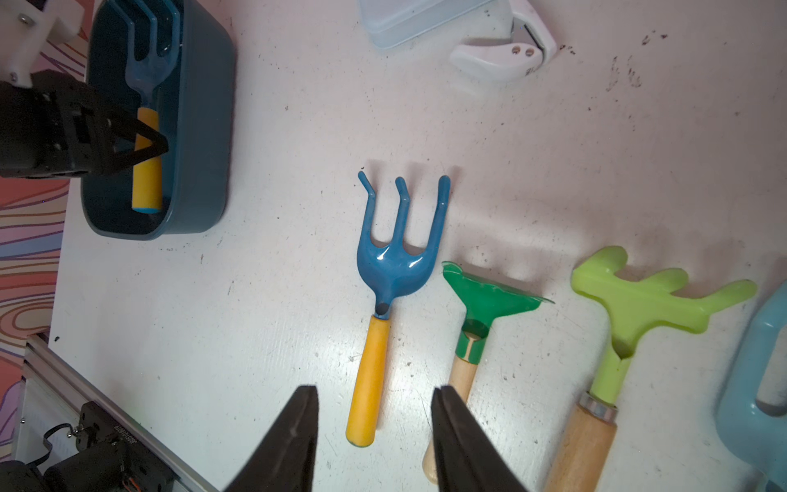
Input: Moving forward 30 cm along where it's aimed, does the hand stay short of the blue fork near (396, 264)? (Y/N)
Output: N
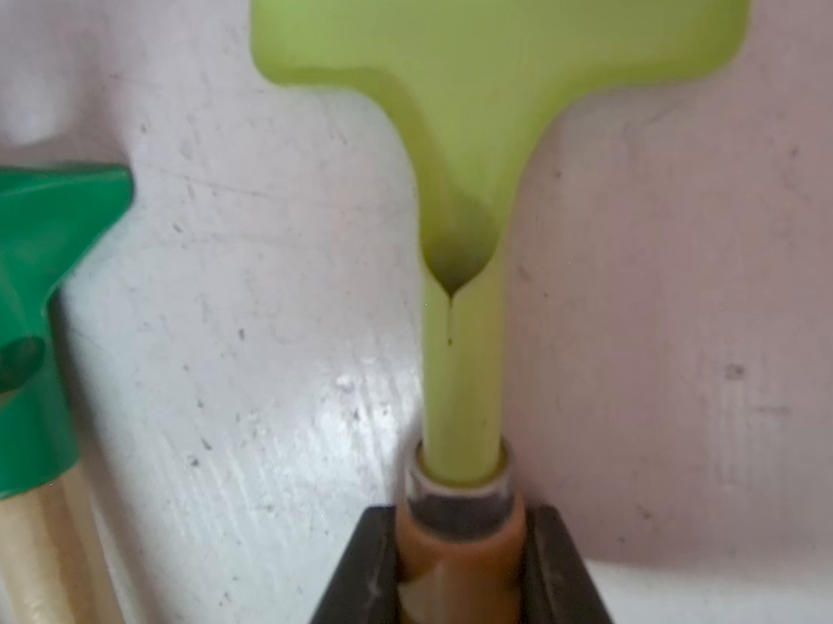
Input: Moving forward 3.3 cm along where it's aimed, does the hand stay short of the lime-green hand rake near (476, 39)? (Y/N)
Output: N
